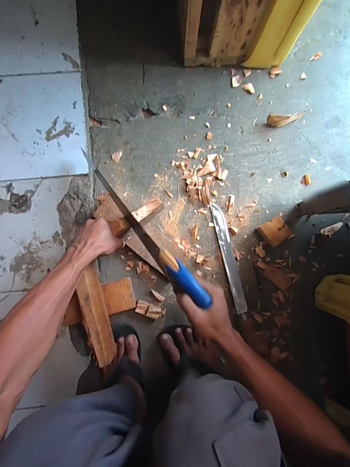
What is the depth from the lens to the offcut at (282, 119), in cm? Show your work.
Edge pixels: (266, 119), (301, 117)
Physical size across the line of sight ≈ 9.8 cm
Size in the image = sqrt((301 - 266)^2 + (119 - 117)^2) = 35 px
Focal length ≈ 220 px
Depth = focal length * physical size / size in the image = 220 * 9.8 / 35 = 61.6 cm
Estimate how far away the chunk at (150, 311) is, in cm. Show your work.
Edge pixels: (136, 304), (164, 315)
Physical size across the line of sight ≈ 8.2 cm
Size in the image = sqrt((164 - 136)^2 + (315 - 304)^2) = 30 px
Depth = focal length * physical size / size in the image = 220 * 8.2 / 30 = 60.1 cm
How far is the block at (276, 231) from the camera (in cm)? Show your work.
Edge pixels: (262, 237), (284, 221)
Physical size across the line of sight ≈ 7.3 cm
Size in the image = sqrt((284 - 262)^2 + (237 - 221)^2) = 27 px
Depth = focal length * physical size / size in the image = 220 * 7.3 / 27 = 59.5 cm
